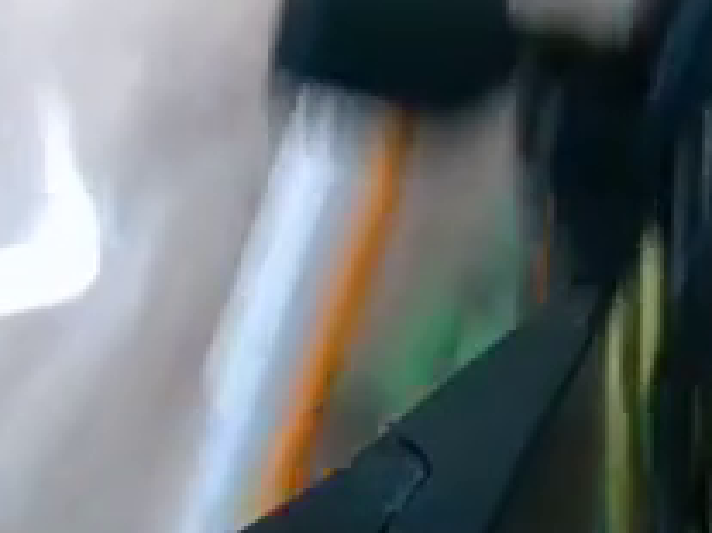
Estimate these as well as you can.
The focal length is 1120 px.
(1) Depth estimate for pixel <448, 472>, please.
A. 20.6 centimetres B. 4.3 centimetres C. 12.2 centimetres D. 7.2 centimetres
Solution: D
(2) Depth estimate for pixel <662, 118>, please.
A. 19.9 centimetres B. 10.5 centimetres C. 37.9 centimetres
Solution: A
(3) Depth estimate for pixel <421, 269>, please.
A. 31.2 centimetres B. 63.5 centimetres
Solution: A
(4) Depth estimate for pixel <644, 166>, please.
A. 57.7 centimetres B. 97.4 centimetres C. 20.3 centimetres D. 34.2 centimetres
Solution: C
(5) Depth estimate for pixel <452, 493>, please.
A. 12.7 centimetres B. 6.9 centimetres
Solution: B
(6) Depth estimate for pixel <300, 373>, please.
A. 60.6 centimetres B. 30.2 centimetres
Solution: B
